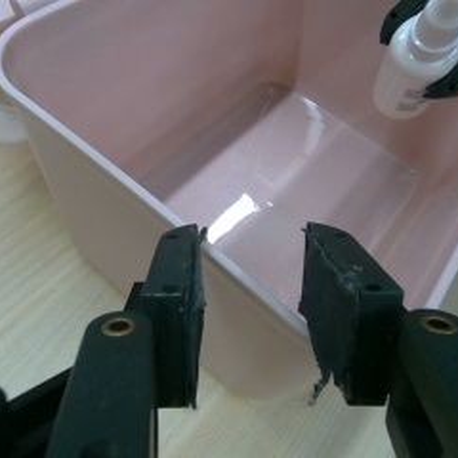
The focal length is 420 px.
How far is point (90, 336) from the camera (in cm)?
6.5
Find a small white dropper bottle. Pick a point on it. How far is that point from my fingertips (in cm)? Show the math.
Where the fingertips would meet: at (254, 256), depth ≈ 11.4 cm
Small white dropper bottle: at (428, 41), depth ≈ 16.9 cm
Forward = object depth - fingertip depth = 16.9 - 11.4 = 5.5 cm
Right of the fingertips ≈ 7.6 cm
Down from the fingertips ≈ -8.5 cm
Straight-line distance = √(forward² + right² + down²) = √(5.5² + 7.6² + (-8.5)²) = 12.7 cm
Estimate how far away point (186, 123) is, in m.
0.264
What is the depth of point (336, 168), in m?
0.288
